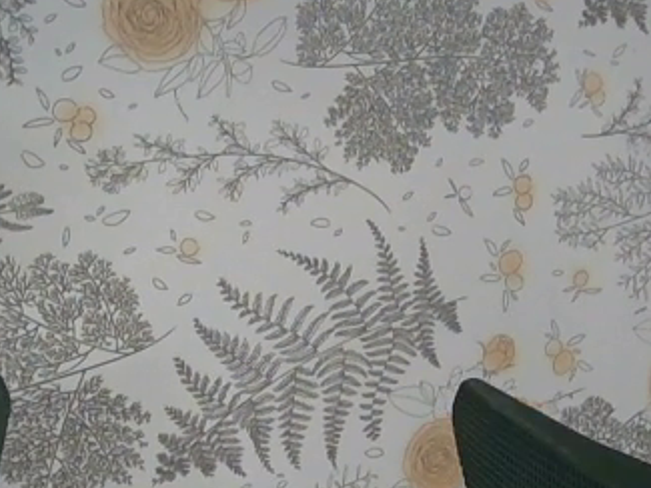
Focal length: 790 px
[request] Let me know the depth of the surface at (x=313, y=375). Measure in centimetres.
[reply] Roughly 34.4 centimetres.
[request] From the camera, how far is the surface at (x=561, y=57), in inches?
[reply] It's roughly 15.2 inches from the lens.
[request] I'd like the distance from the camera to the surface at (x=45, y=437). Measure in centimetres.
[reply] I'd say 29.7 centimetres.
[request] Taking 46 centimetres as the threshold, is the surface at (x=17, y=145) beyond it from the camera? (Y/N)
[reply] N.
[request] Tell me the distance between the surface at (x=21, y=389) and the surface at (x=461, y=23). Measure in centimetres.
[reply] Best guess: 24.5 centimetres.
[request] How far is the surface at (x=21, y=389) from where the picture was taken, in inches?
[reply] About 11.5 inches from the camera.
